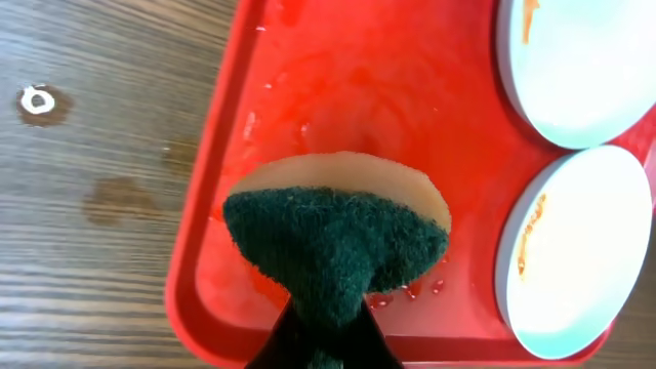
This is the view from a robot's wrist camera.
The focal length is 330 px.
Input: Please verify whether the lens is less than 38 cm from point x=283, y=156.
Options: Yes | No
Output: Yes
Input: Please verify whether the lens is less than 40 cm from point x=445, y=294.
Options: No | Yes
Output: Yes
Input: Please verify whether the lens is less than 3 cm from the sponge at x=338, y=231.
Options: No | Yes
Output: No
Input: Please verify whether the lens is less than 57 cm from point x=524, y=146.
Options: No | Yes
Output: Yes
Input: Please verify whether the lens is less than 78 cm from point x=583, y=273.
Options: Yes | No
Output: Yes
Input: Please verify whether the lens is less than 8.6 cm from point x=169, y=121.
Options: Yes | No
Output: No
